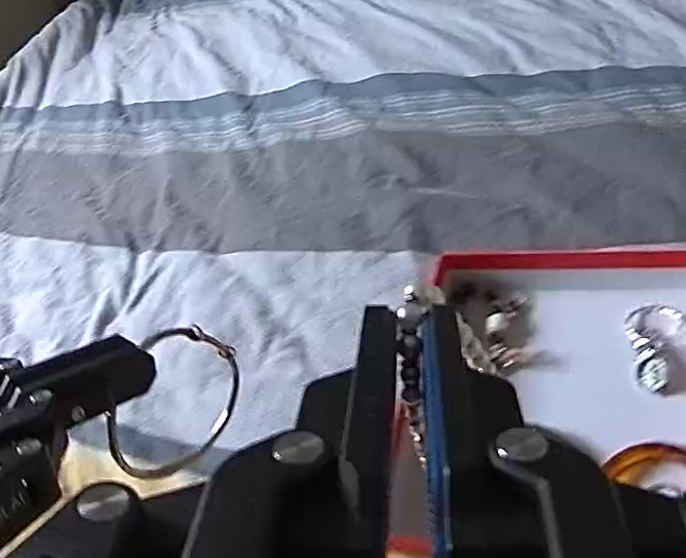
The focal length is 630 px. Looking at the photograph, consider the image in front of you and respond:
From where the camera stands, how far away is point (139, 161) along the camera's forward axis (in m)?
0.71

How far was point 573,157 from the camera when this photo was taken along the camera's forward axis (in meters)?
0.51

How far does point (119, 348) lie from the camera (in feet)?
0.70

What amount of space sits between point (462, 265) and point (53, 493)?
0.34 metres

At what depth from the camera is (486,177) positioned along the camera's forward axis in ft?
1.73

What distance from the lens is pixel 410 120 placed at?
2.004ft

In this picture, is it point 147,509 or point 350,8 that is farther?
point 350,8

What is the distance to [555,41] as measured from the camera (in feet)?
2.13

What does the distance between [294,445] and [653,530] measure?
4.9 centimetres

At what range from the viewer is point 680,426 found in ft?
1.10

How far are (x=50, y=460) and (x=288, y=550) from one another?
4.48 inches

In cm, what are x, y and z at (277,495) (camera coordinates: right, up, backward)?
(-0.8, -2.7, -7.6)

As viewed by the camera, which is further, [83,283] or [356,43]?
[356,43]

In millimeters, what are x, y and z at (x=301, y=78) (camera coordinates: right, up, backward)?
(-52, 238, -730)

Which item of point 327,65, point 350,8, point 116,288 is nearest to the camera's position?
point 116,288

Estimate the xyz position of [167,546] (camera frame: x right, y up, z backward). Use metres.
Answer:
(-0.023, -0.035, -0.075)

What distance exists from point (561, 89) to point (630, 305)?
0.918 feet

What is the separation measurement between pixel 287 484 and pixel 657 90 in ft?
1.95

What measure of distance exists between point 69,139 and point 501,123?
57.9 centimetres

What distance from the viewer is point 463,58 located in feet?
2.20

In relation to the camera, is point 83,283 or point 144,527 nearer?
point 144,527

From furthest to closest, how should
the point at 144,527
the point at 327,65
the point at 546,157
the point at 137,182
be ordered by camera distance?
the point at 327,65, the point at 137,182, the point at 546,157, the point at 144,527

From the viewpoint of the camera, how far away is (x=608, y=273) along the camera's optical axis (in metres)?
0.41
